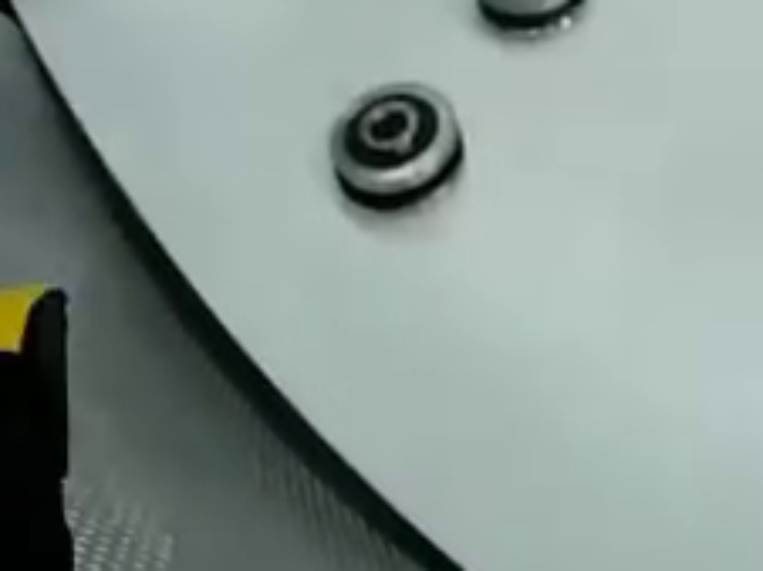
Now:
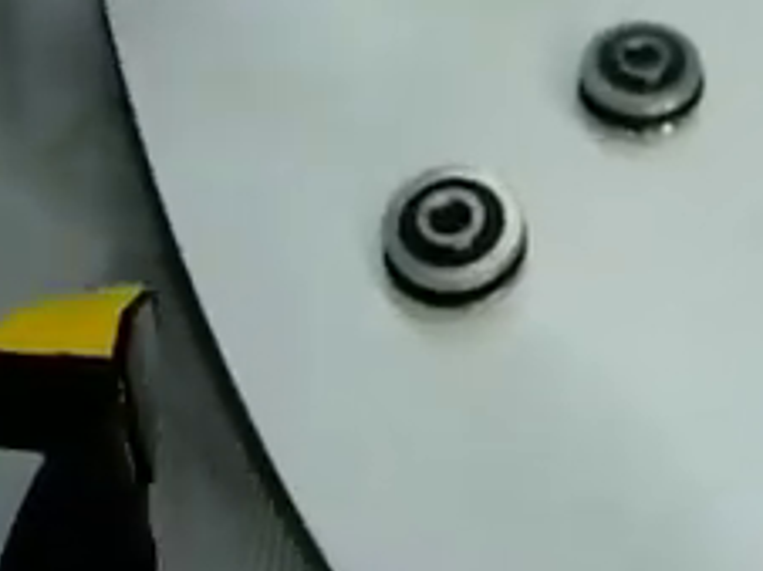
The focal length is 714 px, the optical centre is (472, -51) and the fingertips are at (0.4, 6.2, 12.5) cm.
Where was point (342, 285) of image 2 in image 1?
[299, 202]
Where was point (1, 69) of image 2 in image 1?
out of view
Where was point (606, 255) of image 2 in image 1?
[534, 142]
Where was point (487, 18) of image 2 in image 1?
out of view
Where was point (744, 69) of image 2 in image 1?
out of view
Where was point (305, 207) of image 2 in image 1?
[252, 154]
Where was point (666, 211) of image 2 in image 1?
[577, 95]
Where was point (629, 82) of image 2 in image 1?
out of view
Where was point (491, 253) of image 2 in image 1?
[431, 149]
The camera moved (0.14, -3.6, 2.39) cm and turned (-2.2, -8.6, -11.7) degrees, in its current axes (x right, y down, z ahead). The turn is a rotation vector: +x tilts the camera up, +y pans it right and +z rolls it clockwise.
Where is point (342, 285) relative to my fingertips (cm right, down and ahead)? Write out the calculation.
In image 1: (299, 202)
Lens distortion: too large to triangulate
Estimated depth ≈ 19.9 cm
Right of the camera ≈ -4.0 cm
Down from the camera ≈ 10.3 cm
Offset = (right, down, depth) − fingertips = (-4.0, 10.3, 19.9) − (0.4, 6.2, 12.5) = (-4.4, 4.1, 7.4) cm
Is that point where the fingertips would close? no
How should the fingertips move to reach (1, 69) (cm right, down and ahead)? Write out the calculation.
In image 1: out of view, so can't triangulate
Estimated depth ≈ 24.2 cm
Right of the camera ≈ -19.1 cm
Down from the camera ≈ 4.9 cm
Offset = (right, down, depth) − fingertips = (-19.1, 4.9, 24.2) − (0.4, 6.2, 12.5) = (-19.5, -1.3, 11.7) cm
Is that point where the fingertips would close? no
